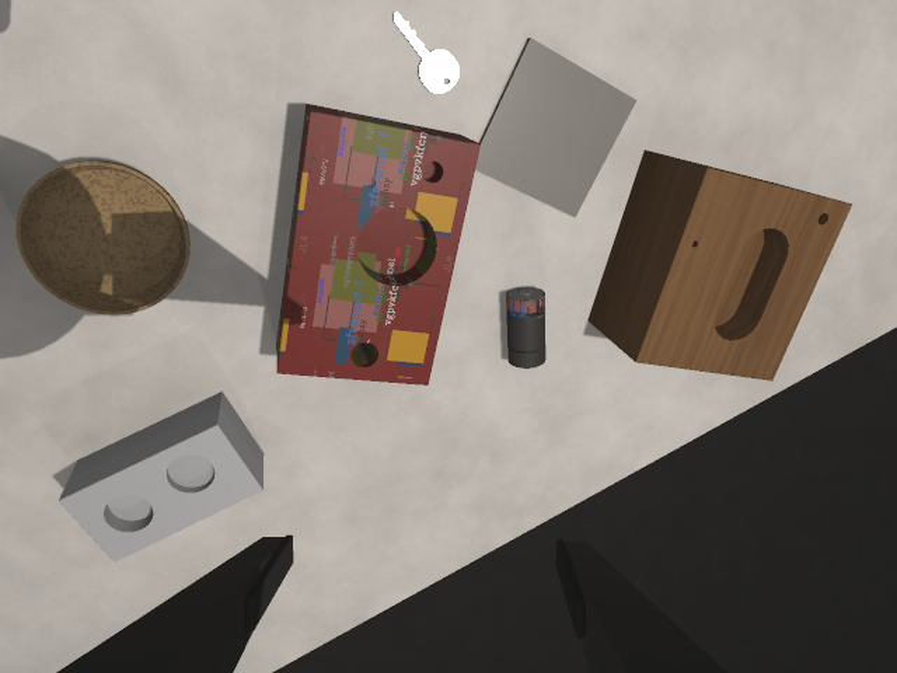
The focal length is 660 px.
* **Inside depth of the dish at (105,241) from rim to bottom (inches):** 0.6 inches
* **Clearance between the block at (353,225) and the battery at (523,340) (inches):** 2.0 inches
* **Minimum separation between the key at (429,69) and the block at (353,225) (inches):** 0.8 inches
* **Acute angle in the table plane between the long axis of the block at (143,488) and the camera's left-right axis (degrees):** 22°
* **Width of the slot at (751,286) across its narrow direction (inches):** 1.4 inches
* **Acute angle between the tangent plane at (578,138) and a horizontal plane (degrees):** 0°
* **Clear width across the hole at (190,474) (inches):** 1.1 inches
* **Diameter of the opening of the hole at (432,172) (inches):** 0.5 inches
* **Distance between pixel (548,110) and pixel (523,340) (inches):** 5.7 inches
